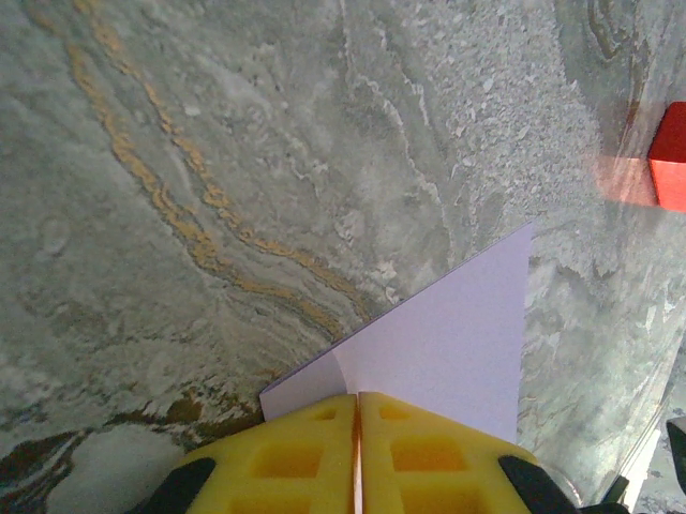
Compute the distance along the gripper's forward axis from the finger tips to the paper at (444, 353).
0.9 inches
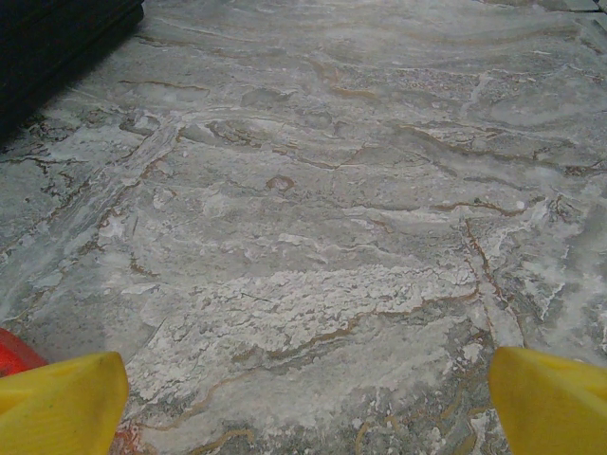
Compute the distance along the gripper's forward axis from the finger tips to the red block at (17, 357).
0.9 inches
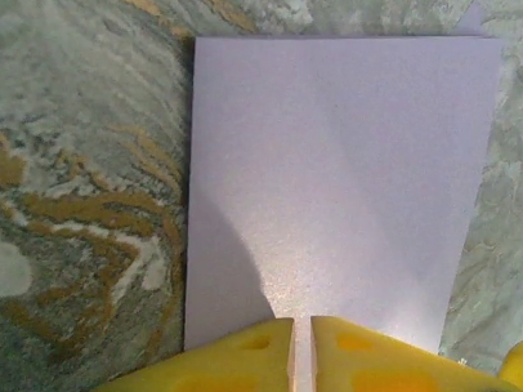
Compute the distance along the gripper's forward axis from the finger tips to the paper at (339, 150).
0.6 inches
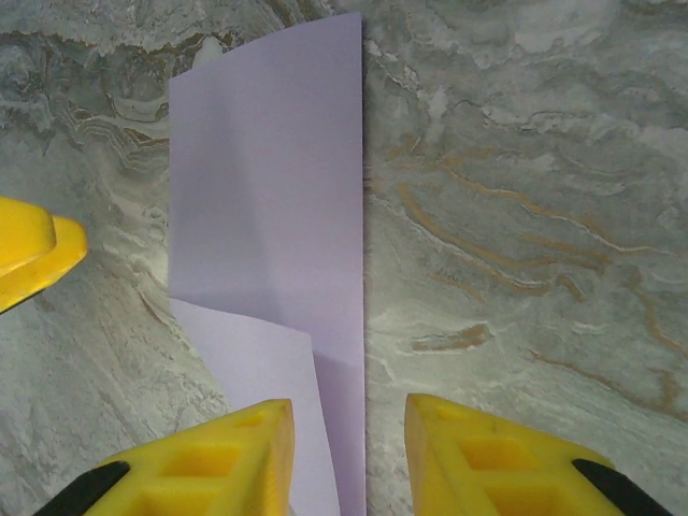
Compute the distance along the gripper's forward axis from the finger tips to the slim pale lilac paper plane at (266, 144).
3.7 inches
